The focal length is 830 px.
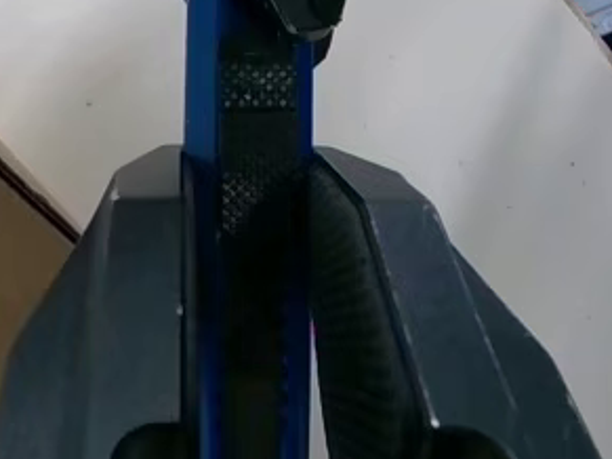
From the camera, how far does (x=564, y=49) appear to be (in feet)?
0.689

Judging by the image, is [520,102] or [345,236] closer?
[345,236]

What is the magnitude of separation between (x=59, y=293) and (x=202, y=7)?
0.042m

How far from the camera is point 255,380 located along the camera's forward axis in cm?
9.5

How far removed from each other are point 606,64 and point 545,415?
0.521ft

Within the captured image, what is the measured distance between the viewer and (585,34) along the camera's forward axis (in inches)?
8.29

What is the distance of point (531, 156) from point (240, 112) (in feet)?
0.390

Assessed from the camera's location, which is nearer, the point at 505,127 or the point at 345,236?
the point at 345,236

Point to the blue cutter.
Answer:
(240, 312)

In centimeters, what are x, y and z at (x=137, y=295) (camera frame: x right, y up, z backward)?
(-1.4, -0.5, -6.7)

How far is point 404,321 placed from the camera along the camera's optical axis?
0.067 meters

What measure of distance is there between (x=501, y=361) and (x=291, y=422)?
0.119 ft

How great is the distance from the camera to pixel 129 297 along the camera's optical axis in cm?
6.6

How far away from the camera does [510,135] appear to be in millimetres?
202

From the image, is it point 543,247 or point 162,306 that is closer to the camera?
point 162,306

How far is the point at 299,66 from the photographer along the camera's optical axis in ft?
0.320

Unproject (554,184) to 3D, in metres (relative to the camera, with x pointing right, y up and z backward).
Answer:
(0.054, 0.011, -0.194)

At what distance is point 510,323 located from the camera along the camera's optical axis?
7.3 cm
